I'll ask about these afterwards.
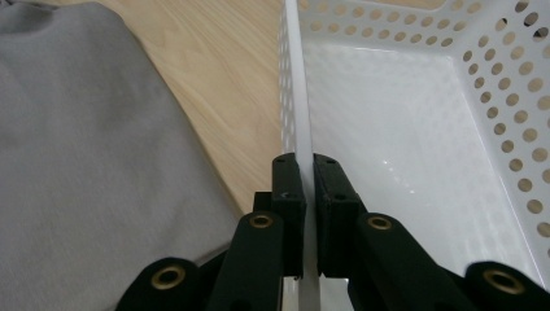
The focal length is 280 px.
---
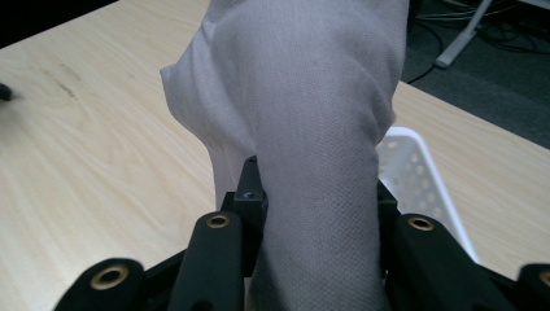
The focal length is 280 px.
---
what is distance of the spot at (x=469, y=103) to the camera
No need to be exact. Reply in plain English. 1230 mm, roughly.
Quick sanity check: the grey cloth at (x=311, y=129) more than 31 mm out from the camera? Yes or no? yes
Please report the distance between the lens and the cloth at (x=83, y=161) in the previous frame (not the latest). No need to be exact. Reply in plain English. It's about 167 mm away.
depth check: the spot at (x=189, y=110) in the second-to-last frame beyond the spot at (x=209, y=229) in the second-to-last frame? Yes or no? yes
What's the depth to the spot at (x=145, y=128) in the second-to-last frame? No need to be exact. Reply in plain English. Approximately 189 mm.
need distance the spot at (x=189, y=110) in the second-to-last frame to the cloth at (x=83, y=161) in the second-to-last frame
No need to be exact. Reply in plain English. Just about 83 mm.
